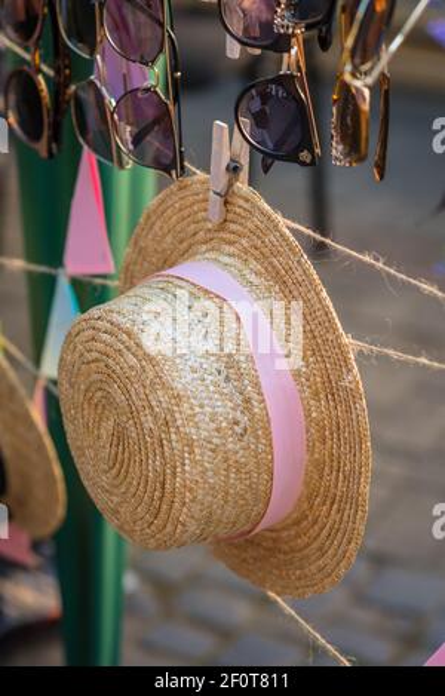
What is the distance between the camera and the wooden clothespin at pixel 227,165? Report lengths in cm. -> 128.7 centimeters
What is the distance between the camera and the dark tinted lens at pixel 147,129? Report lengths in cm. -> 132.1 centimeters
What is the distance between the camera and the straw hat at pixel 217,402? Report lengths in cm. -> 126.8 centimeters
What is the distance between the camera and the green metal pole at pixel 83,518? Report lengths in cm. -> 168.4 centimeters
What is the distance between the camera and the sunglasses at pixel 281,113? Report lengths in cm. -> 123.1 centimeters
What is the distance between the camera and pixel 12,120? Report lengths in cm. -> 149.9 centimeters
